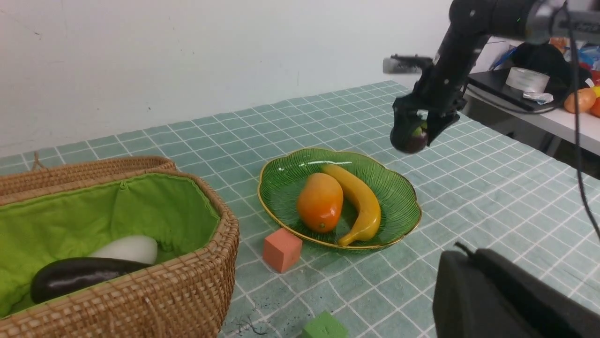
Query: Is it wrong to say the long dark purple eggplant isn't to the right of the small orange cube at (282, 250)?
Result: no
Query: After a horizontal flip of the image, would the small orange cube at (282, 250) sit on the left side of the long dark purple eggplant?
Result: yes
